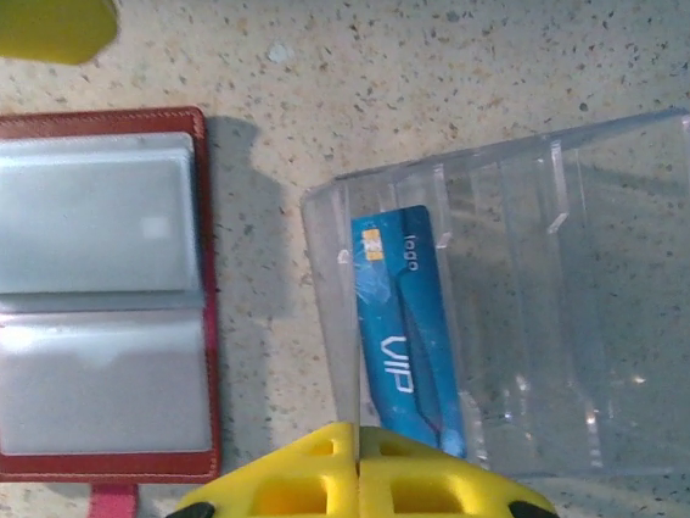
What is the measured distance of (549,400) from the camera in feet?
0.641

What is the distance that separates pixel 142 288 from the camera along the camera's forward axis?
193mm

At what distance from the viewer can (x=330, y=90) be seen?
0.640 feet

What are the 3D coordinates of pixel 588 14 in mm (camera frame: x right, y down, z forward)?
(95, -95, 185)

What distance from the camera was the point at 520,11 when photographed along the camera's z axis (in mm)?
187

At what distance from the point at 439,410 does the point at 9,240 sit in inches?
7.34

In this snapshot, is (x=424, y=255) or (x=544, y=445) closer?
(x=424, y=255)

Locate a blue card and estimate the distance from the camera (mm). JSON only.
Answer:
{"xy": [405, 330], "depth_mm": 164}

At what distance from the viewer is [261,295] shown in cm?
20.2

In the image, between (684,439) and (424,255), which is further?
(684,439)

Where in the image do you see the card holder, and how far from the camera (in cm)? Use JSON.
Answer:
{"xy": [84, 293], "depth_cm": 19.6}

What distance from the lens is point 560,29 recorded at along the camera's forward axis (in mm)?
187

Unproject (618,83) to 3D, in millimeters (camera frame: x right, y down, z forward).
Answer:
(108, -69, 186)

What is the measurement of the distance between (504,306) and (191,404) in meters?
0.137

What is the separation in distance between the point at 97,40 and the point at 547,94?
158 millimetres

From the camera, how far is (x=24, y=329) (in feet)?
0.667

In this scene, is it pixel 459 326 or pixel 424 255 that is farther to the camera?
pixel 459 326

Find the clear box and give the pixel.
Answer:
[570,306]

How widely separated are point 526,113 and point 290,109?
95mm

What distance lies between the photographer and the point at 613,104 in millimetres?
186
